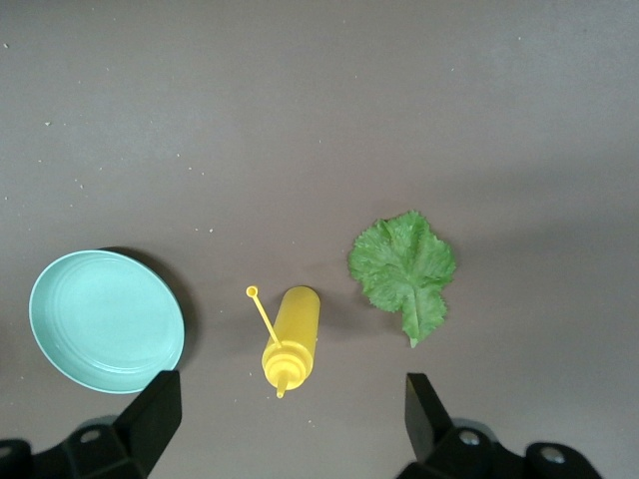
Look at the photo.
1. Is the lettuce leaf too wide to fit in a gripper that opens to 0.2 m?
no
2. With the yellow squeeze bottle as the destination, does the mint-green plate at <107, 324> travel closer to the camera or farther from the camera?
closer
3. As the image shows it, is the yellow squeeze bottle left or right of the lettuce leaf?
left
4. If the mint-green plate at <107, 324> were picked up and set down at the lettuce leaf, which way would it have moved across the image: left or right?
right
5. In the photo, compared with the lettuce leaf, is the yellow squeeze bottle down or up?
down
